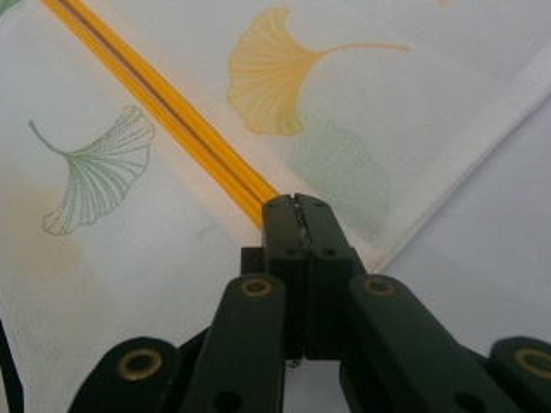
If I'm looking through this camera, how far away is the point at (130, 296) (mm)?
That's 103 millimeters.
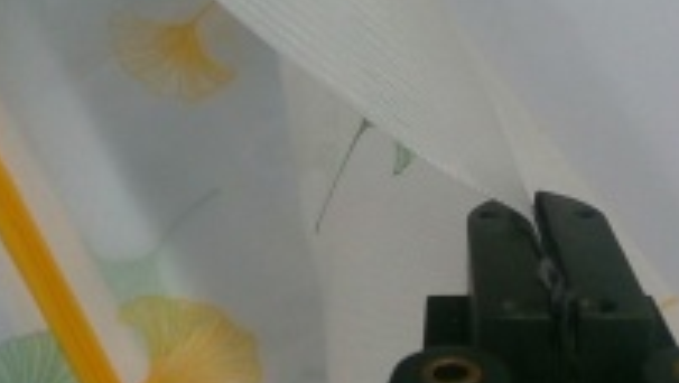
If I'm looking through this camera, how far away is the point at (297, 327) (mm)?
That's 235 millimeters.
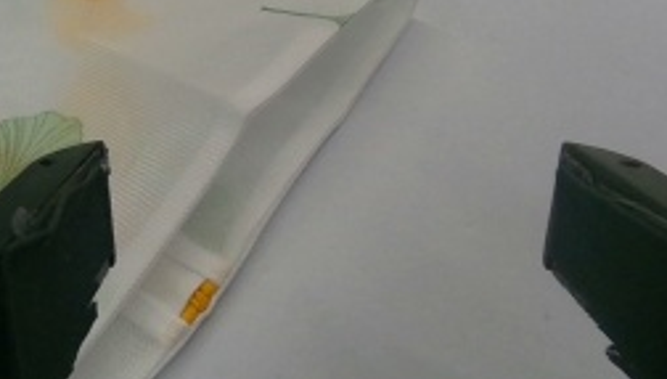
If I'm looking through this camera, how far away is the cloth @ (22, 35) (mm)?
That's 216 millimeters.
